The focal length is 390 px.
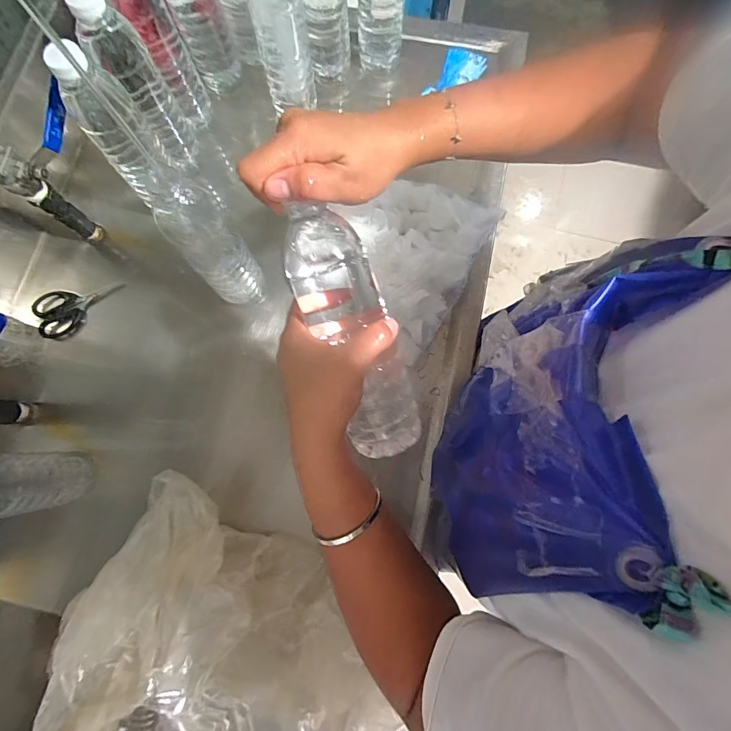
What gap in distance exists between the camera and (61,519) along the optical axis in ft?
1.665

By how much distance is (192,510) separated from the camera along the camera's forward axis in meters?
0.366

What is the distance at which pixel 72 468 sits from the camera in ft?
1.487

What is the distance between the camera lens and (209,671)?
0.366 metres

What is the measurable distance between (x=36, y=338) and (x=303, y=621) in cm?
47.0

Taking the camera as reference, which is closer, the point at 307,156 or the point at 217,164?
the point at 307,156

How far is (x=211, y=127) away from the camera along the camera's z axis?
57.8 centimetres

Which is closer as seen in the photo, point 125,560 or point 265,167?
point 265,167

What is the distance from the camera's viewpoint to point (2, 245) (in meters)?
0.493

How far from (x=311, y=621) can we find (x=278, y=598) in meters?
0.043

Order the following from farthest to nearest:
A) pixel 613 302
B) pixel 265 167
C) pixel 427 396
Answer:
pixel 427 396
pixel 265 167
pixel 613 302

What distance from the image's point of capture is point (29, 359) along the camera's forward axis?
0.484 metres

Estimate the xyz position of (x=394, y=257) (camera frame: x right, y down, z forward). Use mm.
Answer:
(34, -127, 454)

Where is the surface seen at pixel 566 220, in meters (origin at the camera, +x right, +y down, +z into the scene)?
(0.741, -0.537, 1.431)

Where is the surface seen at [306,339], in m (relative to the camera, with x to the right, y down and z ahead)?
(-0.042, -0.019, 0.277)

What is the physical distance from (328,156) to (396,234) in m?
0.225

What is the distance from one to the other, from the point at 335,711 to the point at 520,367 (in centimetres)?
36.7

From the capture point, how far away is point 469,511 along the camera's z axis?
254mm

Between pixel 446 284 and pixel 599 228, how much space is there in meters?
1.300

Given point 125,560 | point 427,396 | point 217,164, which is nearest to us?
point 125,560

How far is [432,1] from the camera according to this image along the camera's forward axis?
1317 mm

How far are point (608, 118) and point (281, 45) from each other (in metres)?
0.364
